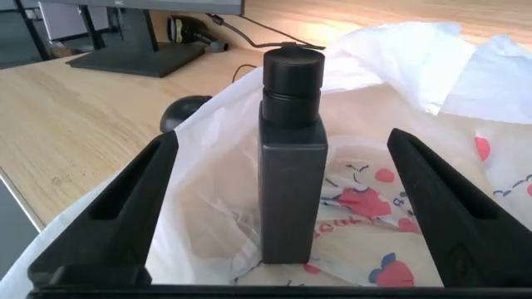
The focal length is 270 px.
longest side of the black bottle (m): 0.136
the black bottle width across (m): 0.034
